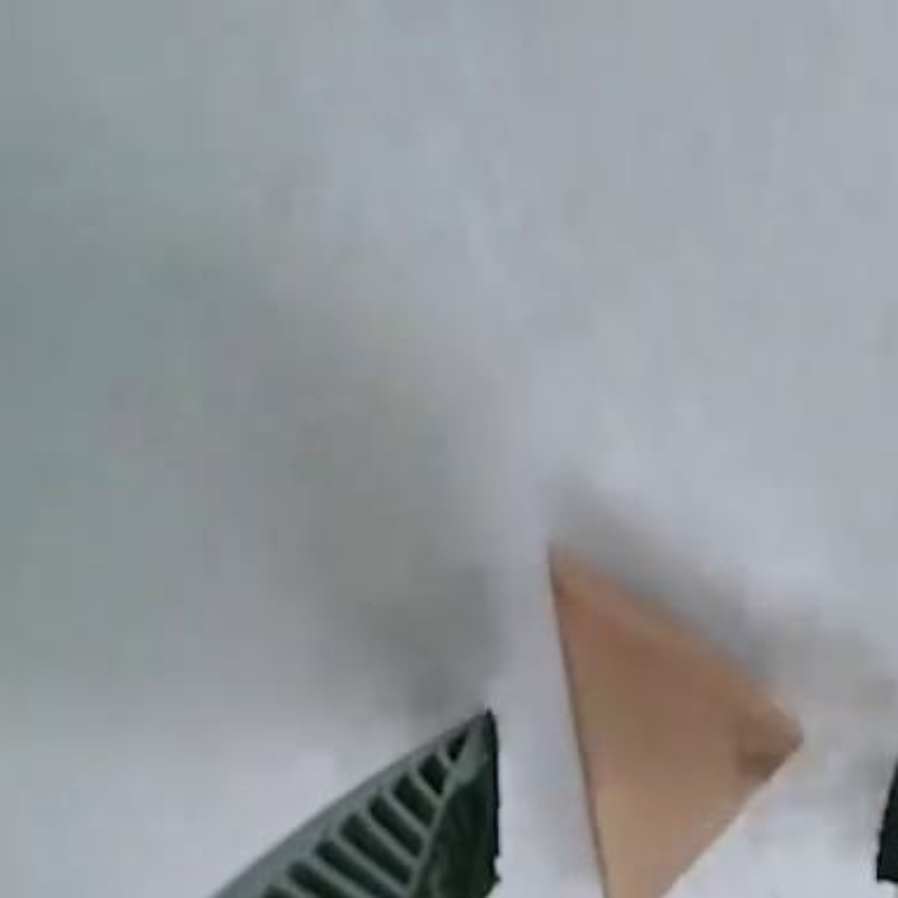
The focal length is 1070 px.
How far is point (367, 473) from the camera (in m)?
0.122
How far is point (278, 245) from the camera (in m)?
0.113
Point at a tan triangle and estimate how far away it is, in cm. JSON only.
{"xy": [666, 732], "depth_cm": 12.6}
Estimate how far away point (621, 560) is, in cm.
12.5
